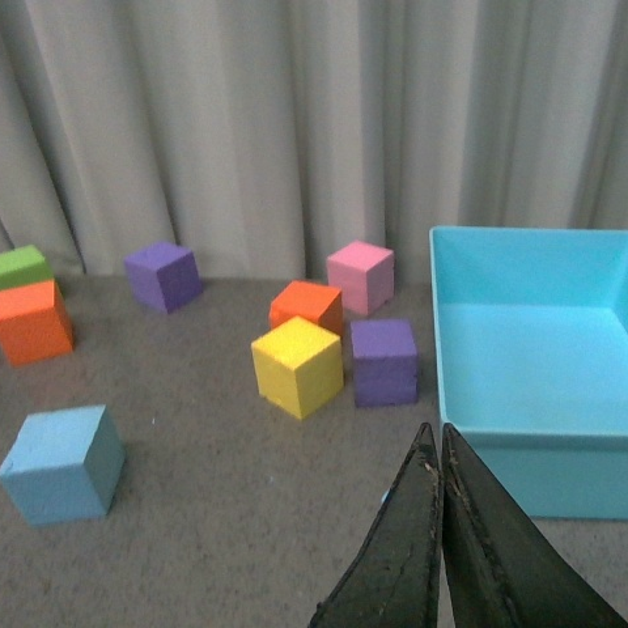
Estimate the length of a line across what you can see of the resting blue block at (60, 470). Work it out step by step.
True size ≈ 8.1 cm
Opposite edges: (52, 412), (68, 520)
Size in the image = √((68 - 52)² + (520 - 412)²) = 109 px
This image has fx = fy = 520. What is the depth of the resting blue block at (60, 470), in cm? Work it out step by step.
Depth = focal length · true size / size in the image = 520 · 8.1 / 109 = 38.6 cm
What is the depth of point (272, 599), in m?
0.34
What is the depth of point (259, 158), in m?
0.62
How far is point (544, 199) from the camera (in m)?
0.67
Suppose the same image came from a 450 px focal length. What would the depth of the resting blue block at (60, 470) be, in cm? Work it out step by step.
Depth = focal length · true size / size in the image = 450 · 8.1 / 109 = 33.4 cm
